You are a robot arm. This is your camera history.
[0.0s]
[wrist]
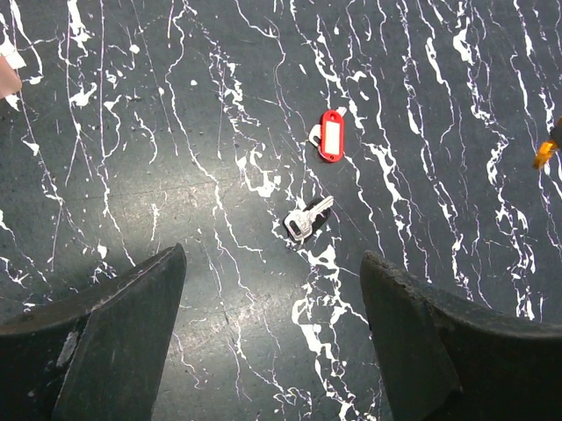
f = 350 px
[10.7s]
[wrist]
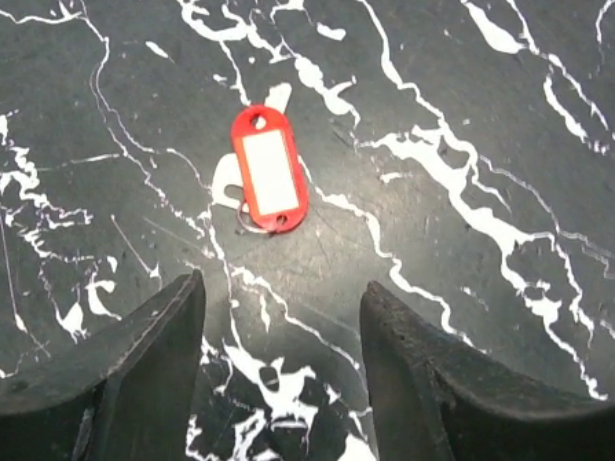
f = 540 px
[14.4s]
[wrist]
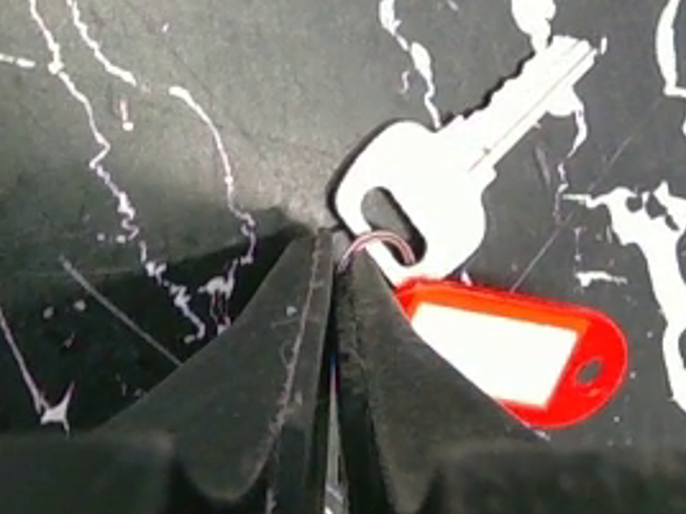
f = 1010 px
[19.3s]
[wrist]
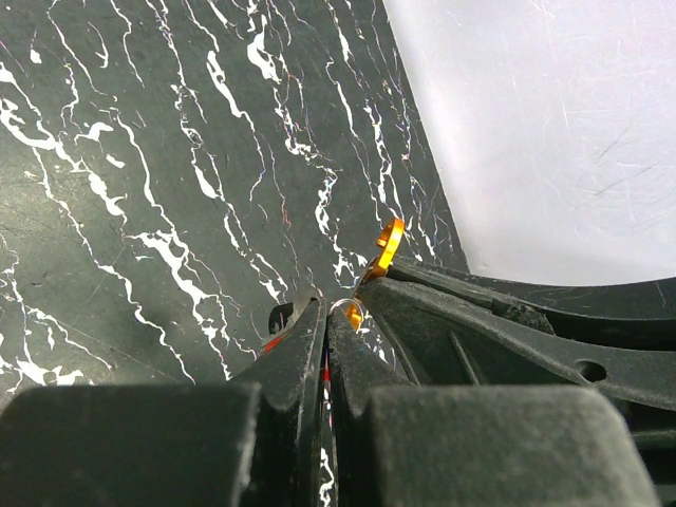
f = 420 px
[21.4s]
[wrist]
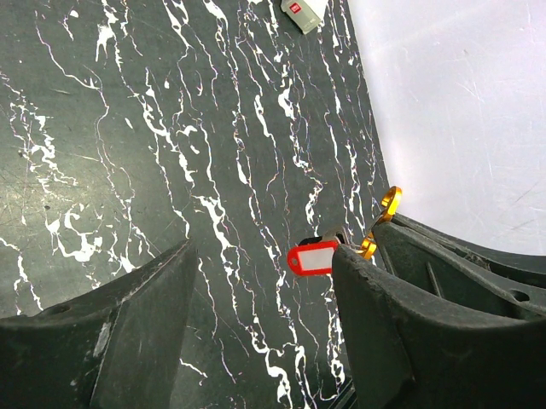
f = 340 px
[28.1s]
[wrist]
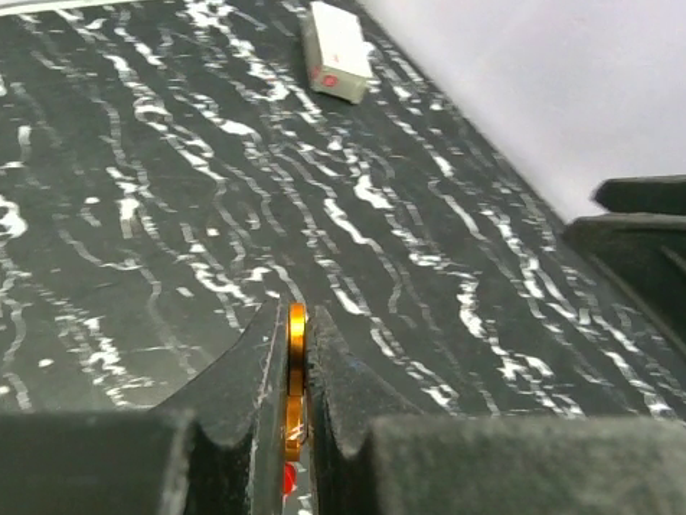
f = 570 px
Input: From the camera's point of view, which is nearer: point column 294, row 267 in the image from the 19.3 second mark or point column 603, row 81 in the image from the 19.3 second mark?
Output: point column 294, row 267 in the image from the 19.3 second mark
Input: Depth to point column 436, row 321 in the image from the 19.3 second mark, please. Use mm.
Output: 150
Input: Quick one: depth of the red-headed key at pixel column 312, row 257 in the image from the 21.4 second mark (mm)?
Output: 228
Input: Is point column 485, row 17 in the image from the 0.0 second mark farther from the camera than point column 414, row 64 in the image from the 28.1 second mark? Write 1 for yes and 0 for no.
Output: 0
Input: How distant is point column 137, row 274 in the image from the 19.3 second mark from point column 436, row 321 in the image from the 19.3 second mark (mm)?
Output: 201
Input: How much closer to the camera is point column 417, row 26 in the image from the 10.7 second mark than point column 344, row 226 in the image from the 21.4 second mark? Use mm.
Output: 301
